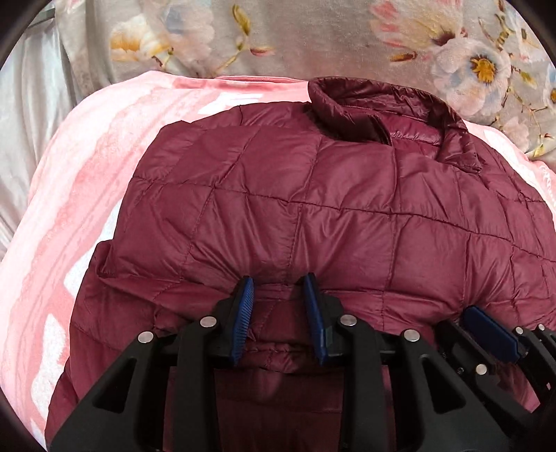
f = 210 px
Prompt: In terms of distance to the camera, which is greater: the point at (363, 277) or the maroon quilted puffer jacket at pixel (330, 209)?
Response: The maroon quilted puffer jacket at pixel (330, 209) lies farther out.

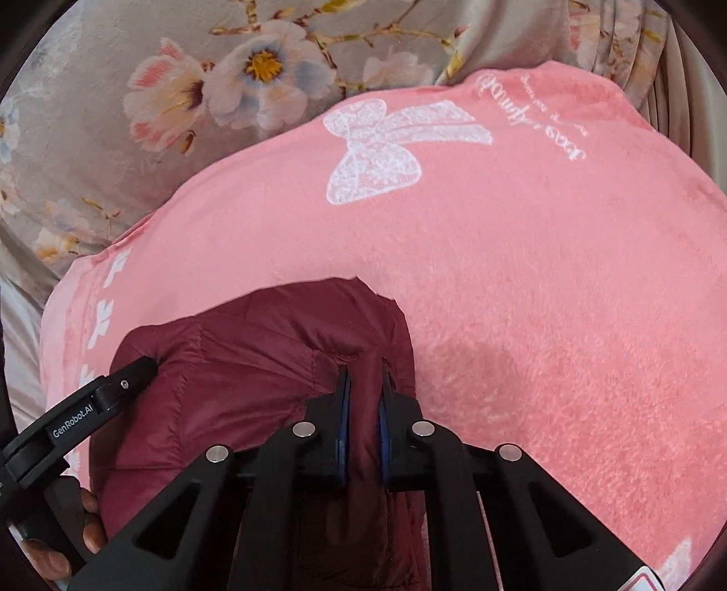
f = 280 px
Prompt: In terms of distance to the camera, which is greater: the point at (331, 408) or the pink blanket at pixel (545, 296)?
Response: The pink blanket at pixel (545, 296) lies farther out.

